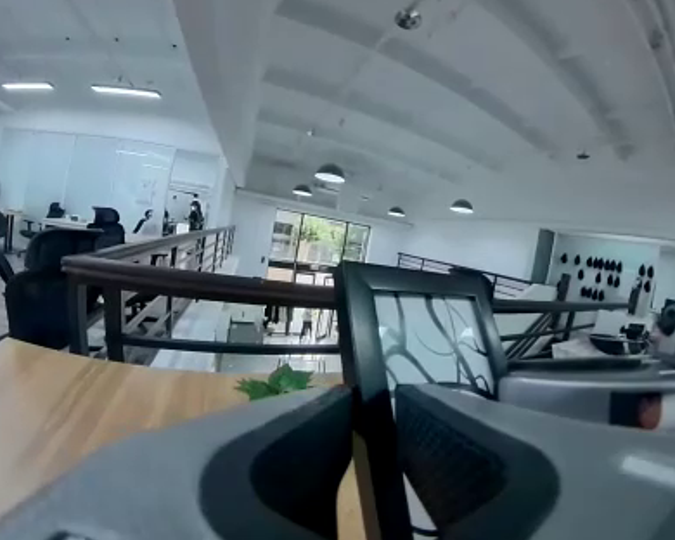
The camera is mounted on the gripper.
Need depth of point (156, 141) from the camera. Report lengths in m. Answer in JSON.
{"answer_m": 4.265}
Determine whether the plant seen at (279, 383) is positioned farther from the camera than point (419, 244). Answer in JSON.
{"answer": false}
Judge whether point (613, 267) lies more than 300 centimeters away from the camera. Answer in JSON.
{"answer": true}
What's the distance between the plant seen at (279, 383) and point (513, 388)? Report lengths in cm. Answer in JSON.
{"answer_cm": 49.6}
